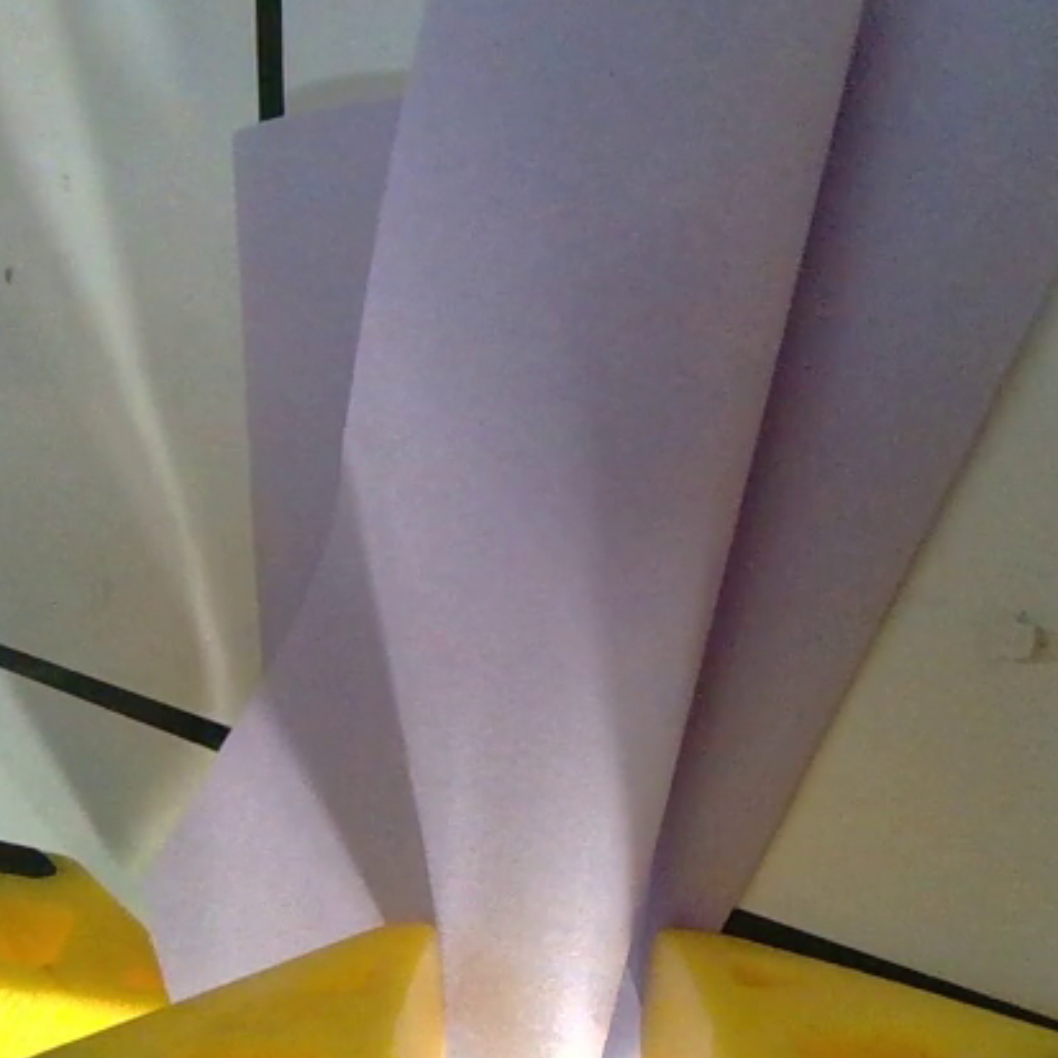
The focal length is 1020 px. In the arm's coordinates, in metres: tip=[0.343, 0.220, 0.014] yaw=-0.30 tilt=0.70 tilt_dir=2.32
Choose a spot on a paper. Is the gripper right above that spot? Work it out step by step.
Paper: pixel (580, 488)
Going straight down, the gripper lands at: (549, 973)
Offset right in the image ≈ 0.008 m
Offset up in the image ≈ 0.044 m
Image right, in the arm's axes = (cos(yaw), sin(yaw)) = (cos(-0.30), sin(-0.30)) = (0.955, -0.296)
Image up, in the arm's axes = (-sin(yaw), cos(yaw)) = (0.296, 0.955)
Move = offset right × image right + offset up × image up = 0.008 × (0.955, -0.296) + 0.044 × (0.296, 0.955) = (0.021, 0.040) m
Target = tip + move = (0.343, 0.220) + (0.021, 0.040) = (0.364, 0.260) m
Distance to move = √(0.021² + 0.040²) = 0.045 m
Lined up (within 0.02 m)? 0.045 ≥ 0.02, so no
